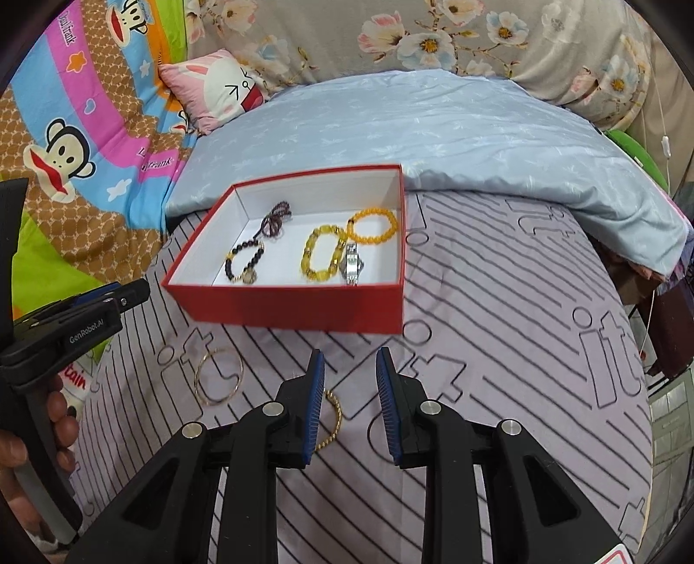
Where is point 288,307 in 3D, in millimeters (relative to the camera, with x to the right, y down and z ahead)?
(-47, 12, 209)

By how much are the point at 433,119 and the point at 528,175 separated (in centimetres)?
25.7

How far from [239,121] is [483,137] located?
2.404 ft

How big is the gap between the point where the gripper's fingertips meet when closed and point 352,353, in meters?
0.091

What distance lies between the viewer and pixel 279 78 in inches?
32.11

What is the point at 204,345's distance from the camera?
9.73 inches

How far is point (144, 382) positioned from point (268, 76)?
3.766 feet

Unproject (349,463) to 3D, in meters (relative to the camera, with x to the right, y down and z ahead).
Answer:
(0.001, 0.123, 0.166)

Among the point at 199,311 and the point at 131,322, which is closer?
the point at 199,311

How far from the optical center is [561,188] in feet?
0.930

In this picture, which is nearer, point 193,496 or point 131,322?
point 193,496

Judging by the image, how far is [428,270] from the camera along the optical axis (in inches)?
10.22

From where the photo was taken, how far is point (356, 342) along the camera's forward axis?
0.737 feet

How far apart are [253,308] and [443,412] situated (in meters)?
0.184

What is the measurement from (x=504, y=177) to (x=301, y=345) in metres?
0.339

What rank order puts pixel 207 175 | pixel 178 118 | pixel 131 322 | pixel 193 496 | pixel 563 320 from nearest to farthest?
pixel 193 496
pixel 563 320
pixel 131 322
pixel 207 175
pixel 178 118

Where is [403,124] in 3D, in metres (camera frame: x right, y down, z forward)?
(0.108, -0.327, 0.446)

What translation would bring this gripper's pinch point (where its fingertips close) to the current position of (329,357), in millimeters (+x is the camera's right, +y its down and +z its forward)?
(-17, 18, 91)

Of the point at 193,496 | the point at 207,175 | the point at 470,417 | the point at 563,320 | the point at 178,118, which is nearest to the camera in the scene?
the point at 193,496

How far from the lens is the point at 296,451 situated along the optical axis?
6.4 cm

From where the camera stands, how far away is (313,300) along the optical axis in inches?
7.73

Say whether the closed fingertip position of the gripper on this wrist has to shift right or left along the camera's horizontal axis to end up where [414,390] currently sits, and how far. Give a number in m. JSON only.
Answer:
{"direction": "right", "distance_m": 0.022}

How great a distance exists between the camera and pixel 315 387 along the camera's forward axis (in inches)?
3.66

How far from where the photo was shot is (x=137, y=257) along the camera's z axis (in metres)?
0.395

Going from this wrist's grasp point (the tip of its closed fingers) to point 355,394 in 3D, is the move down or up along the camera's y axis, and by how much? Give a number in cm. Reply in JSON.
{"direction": "down", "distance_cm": 4.2}

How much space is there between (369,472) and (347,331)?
0.118 meters

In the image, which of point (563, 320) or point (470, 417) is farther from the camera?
point (563, 320)
